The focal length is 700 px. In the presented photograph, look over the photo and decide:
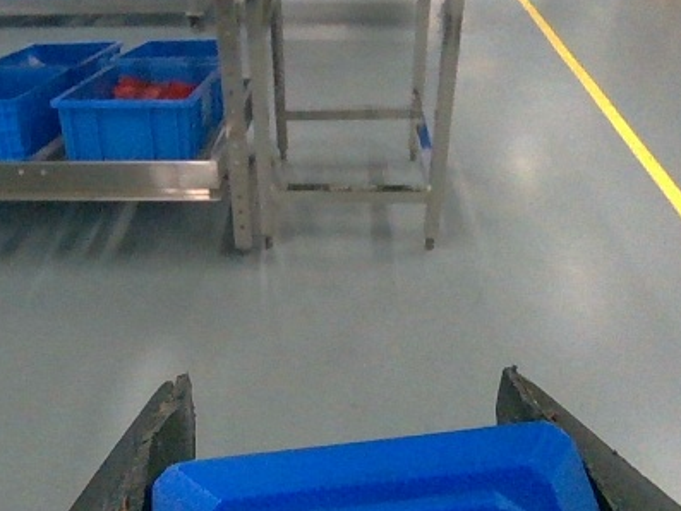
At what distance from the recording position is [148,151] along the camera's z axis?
5.522 ft

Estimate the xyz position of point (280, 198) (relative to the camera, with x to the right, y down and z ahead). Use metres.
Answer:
(-0.170, -0.161, 1.944)

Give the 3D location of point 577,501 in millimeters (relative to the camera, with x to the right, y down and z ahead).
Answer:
(23, 24, 71)

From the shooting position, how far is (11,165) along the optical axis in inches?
65.90

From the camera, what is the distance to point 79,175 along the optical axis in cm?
168.9

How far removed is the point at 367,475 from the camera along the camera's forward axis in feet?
0.216

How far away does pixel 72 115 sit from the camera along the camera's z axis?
164.0cm

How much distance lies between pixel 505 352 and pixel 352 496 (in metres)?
1.662

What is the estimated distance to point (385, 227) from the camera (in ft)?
6.994

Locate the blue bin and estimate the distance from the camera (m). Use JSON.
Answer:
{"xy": [139, 110], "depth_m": 1.627}

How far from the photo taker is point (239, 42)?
164.3cm

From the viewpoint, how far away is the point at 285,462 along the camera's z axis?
0.224 ft
